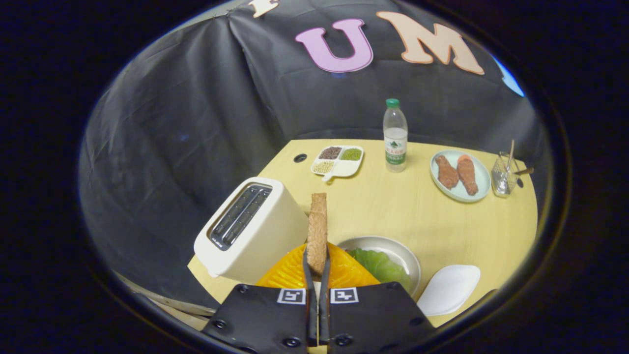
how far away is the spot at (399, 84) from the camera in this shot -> The camera is 406 mm from the spot at (399, 84).
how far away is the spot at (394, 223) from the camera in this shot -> The camera is 320 mm from the spot at (394, 223).
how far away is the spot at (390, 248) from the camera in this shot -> The camera is 268 mm from the spot at (390, 248).
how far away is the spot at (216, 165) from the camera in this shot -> The camera is 656 mm from the spot at (216, 165).
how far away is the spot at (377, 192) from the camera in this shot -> The camera is 397 mm from the spot at (377, 192).
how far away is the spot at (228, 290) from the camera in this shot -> The camera is 269 mm from the spot at (228, 290).
